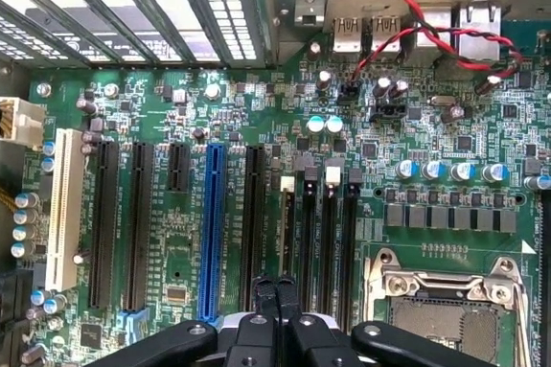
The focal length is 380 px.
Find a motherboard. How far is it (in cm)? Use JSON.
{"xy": [385, 189], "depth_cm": 18.9}
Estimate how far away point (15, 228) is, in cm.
20.6
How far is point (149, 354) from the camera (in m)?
0.09
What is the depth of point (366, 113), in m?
0.19
